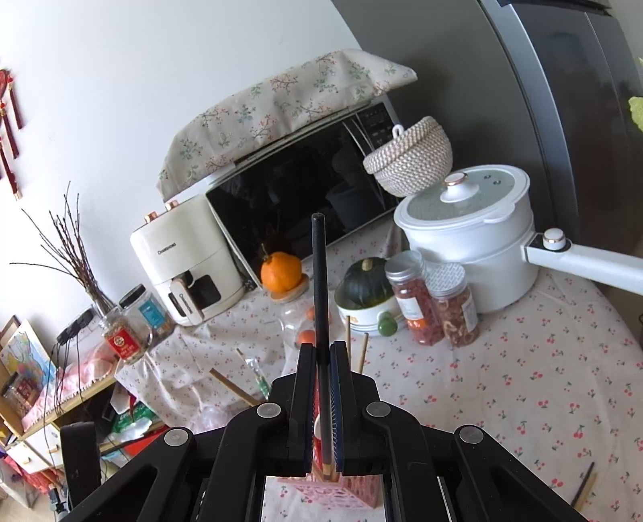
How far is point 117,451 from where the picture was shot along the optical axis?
788mm

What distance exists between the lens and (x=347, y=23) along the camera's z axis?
751 millimetres

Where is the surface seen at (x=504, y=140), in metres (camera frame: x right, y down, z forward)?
(0.402, -0.290, 0.532)

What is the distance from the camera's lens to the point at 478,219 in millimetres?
343

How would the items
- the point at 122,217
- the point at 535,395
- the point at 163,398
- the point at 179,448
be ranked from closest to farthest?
1. the point at 179,448
2. the point at 535,395
3. the point at 163,398
4. the point at 122,217

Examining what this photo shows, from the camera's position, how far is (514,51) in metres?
0.35

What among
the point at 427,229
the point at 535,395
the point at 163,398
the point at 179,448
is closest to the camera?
the point at 179,448

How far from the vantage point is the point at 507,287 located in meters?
0.39

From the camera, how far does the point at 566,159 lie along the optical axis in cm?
40.0

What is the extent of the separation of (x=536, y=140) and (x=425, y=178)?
0.27m

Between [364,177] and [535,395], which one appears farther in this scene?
[364,177]

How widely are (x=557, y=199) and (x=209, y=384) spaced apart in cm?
95.9

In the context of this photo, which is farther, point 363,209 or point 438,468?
point 363,209

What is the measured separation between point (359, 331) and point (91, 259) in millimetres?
942

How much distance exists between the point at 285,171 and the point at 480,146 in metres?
0.47

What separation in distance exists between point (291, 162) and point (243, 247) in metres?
0.21

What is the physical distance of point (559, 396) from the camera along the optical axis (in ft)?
0.84

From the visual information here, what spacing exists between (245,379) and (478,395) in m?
0.60

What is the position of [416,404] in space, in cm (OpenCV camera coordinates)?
(12.7, 18.4, 37.1)

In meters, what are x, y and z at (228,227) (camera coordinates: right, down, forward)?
(-0.202, -0.093, 0.612)

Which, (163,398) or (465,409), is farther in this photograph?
(163,398)

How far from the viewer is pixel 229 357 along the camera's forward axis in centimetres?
73.3

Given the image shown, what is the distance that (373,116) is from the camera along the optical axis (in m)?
0.60
